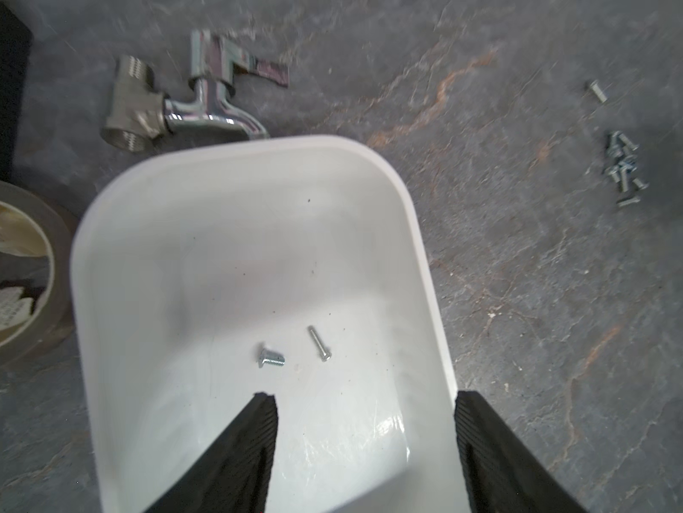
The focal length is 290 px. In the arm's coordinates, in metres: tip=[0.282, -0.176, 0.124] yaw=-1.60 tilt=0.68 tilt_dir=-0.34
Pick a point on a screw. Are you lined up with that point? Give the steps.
Screw: pixel (313, 334)
Where the gripper would land if it went straight down: (325, 354)
Gap right in the image ≈ -0.008 m
Gap up in the image ≈ 0.013 m
Image right, in the arm's axes = (cos(yaw), sin(yaw)) = (cos(-1.60), sin(-1.60)) = (-0.029, -1.000)
Image up, in the arm's axes = (-sin(yaw), cos(yaw)) = (1.000, -0.029)
Move = gap right × image right + gap up × image up = -0.008 × (-0.029, -1.000) + 0.013 × (1.000, -0.029) = (0.013, 0.008) m
New position = tip + move = (0.282, -0.176) + (0.013, 0.008) = (0.295, -0.168) m
Length of the move = √(0.013² + 0.008²) = 0.015 m
Lined up (within 0.02 m)? 0.015 < 0.02, so yes
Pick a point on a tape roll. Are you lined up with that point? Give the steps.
Tape roll: pixel (48, 325)
Where the gripper would land if it went straight down: (325, 354)
Gap right in the image ≈ -0.154 m
Gap up in the image ≈ 0.023 m
Image right, in the arm's axes = (cos(yaw), sin(yaw)) = (cos(-1.60), sin(-1.60)) = (-0.029, -1.000)
Image up, in the arm's axes = (-sin(yaw), cos(yaw)) = (1.000, -0.029)
Move = gap right × image right + gap up × image up = -0.154 × (-0.029, -1.000) + 0.023 × (1.000, -0.029) = (0.027, 0.153) m
New position = tip + move = (0.282, -0.176) + (0.027, 0.153) = (0.309, -0.023) m
Length of the move = √(0.027² + 0.153²) = 0.155 m
Lined up (within 0.02 m)? 0.155 ≥ 0.02, so no
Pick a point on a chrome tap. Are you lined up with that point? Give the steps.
Chrome tap: pixel (145, 116)
Where the gripper would land if it went straight down: (325, 354)
Gap right in the image ≈ -0.115 m
Gap up in the image ≈ 0.140 m
Image right, in the arm's axes = (cos(yaw), sin(yaw)) = (cos(-1.60), sin(-1.60)) = (-0.029, -1.000)
Image up, in the arm's axes = (-sin(yaw), cos(yaw)) = (1.000, -0.029)
Move = gap right × image right + gap up × image up = -0.115 × (-0.029, -1.000) + 0.140 × (1.000, -0.029) = (0.143, 0.111) m
New position = tip + move = (0.282, -0.176) + (0.143, 0.111) = (0.425, -0.065) m
Length of the move = √(0.143² + 0.111²) = 0.181 m
Lined up (within 0.02 m)? 0.181 ≥ 0.02, so no
